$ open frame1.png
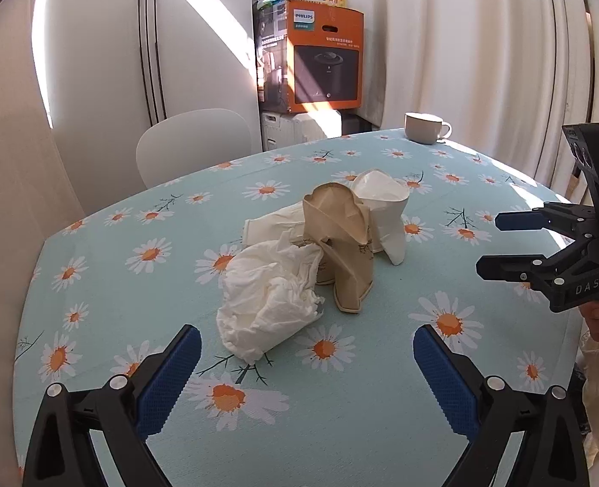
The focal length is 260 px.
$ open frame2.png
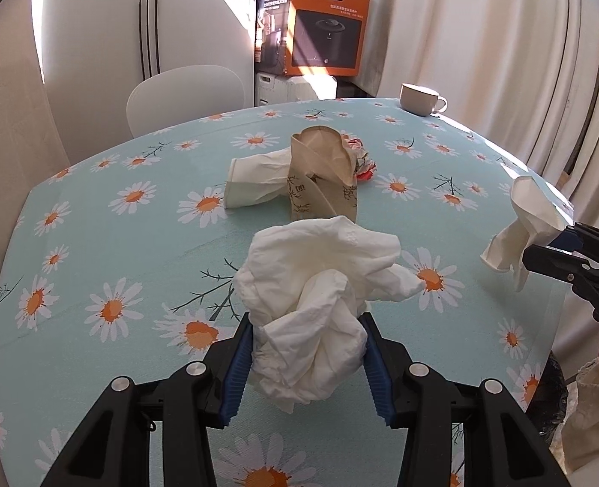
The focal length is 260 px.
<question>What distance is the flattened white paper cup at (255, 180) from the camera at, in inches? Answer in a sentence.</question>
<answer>Looking through the camera, the flattened white paper cup at (255, 180) is about 8.1 in away.</answer>
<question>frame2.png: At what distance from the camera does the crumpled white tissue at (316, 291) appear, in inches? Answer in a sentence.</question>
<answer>The crumpled white tissue at (316, 291) has a depth from the camera of 3.7 in.</answer>
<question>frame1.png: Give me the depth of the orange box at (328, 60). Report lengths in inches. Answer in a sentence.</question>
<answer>Along the camera's viewing axis, the orange box at (328, 60) is 37.9 in out.</answer>
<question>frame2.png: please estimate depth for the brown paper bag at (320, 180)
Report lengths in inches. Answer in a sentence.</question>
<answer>The camera sees the brown paper bag at (320, 180) at a depth of 6.3 in.</answer>
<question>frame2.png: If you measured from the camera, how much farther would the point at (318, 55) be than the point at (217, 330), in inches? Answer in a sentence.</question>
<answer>The range offset of the point at (318, 55) beyond the point at (217, 330) is 31.1 in.</answer>
